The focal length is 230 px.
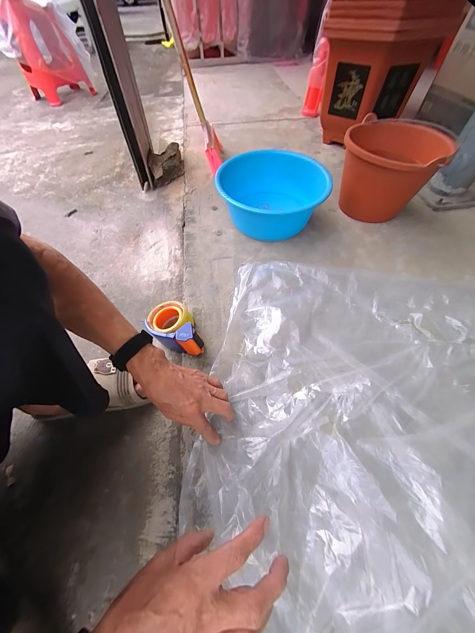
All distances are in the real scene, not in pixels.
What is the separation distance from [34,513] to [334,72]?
1.555 metres

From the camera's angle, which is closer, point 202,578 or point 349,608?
point 202,578

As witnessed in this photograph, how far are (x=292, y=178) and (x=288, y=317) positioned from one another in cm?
48.7

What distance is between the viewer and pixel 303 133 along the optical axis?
115.8 centimetres

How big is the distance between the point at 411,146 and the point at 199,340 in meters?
0.821

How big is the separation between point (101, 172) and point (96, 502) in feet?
3.871

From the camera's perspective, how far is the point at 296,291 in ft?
1.890

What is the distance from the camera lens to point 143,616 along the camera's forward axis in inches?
7.85

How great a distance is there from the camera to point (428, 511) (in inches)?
12.57

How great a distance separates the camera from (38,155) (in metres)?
1.204

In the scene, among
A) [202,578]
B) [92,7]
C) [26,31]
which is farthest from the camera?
[26,31]

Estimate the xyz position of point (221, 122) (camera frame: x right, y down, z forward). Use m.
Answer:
(-0.086, -1.020, 1.235)

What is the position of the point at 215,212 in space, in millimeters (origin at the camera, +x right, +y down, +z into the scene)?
(-72, -346, 780)

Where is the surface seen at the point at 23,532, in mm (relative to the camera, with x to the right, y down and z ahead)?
(-332, 335, 363)

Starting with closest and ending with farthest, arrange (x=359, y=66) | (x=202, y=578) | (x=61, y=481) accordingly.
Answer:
1. (x=202, y=578)
2. (x=61, y=481)
3. (x=359, y=66)

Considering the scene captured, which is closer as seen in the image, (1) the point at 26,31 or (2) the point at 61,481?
(2) the point at 61,481

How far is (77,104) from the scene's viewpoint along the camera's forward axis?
5.136ft

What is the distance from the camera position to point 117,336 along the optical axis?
34.1 cm

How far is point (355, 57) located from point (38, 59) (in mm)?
1859

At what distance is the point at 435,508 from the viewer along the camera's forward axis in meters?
0.317

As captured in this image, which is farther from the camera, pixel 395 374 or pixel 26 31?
pixel 26 31

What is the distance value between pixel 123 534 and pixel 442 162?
97.0cm

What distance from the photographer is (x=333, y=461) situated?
15.21 inches
